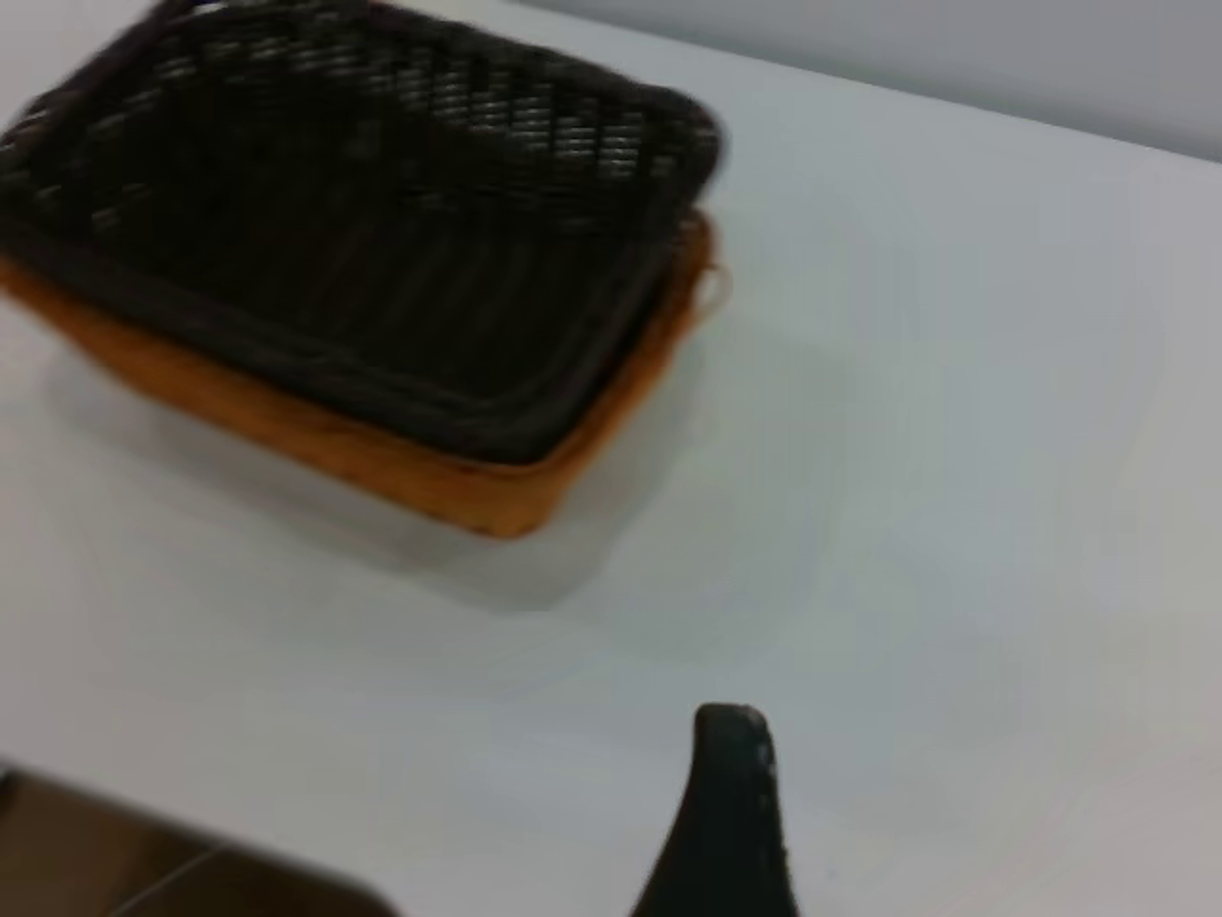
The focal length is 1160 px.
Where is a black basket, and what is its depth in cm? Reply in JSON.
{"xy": [413, 218], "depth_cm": 62.0}
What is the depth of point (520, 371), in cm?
56.4
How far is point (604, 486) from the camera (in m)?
0.531
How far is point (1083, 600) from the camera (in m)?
0.495
